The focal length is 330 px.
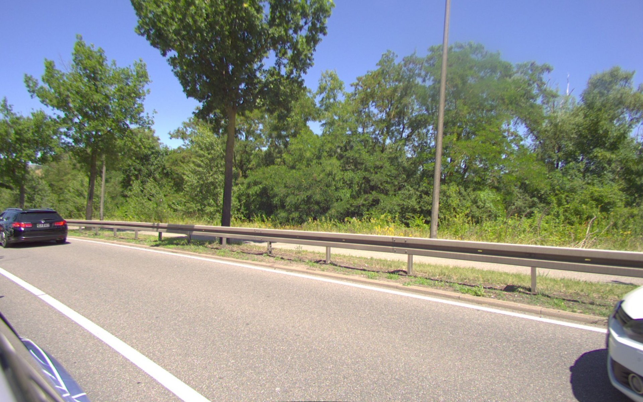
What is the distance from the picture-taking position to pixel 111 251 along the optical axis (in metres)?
10.8

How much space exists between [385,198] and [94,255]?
15268 mm

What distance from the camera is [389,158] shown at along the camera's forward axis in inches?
856

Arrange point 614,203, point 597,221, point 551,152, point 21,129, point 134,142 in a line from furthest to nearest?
point 21,129
point 551,152
point 134,142
point 614,203
point 597,221

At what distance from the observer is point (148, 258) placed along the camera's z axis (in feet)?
30.2

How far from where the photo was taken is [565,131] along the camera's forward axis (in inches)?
816

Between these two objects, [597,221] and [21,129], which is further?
[21,129]

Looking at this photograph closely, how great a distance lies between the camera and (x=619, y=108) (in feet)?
71.3

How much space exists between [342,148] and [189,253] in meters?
14.3

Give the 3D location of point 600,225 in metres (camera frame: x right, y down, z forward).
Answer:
(8.84, 0.78, 10.41)

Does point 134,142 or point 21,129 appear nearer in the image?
point 134,142

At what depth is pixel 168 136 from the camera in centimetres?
3003

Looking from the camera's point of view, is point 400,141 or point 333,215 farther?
point 400,141

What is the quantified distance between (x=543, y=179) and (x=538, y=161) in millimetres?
5896

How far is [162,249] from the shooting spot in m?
10.8

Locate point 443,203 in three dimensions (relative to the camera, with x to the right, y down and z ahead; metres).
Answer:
(6.74, 0.20, 17.67)

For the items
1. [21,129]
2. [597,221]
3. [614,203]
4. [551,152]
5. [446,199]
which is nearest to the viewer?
[597,221]

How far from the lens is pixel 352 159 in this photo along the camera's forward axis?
2177 centimetres

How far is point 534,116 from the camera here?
18.7m

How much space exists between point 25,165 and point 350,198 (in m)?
23.9

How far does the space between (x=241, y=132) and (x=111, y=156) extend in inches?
422

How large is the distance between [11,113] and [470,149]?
1233 inches

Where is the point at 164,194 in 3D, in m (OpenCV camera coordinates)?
(-13.80, -0.44, 30.31)
